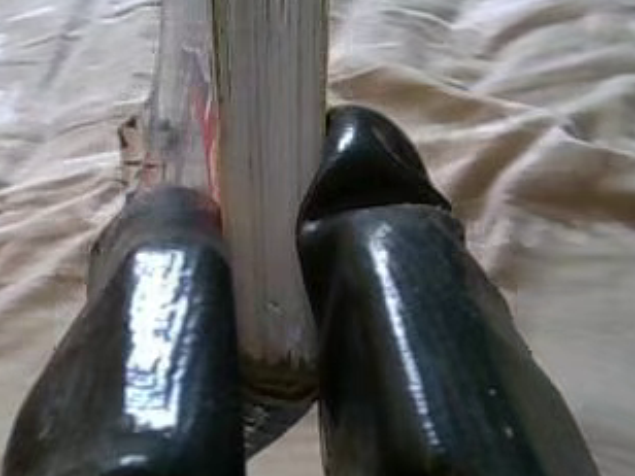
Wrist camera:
**Question:** Is pixel <29, 93> at a shallower depth than pixel <312, 155>?
**Answer:** no

**Question:** What is the distance between the camera and pixel <499, 132>?
**Answer:** 0.436 meters

**Question:** Find the depth of pixel <271, 419>.
**Answer:** 0.084 meters

**Question:** How far off is pixel <365, 279> from whoever took this picture?
**Answer:** 0.069 meters

**Question:** Pixel <269, 386> or pixel <81, 192>: which one is nearer the camera?
**Answer:** pixel <269, 386>

**Question:** how far between pixel <499, 132> and pixel <29, 93>
**Answer:** 0.336 meters

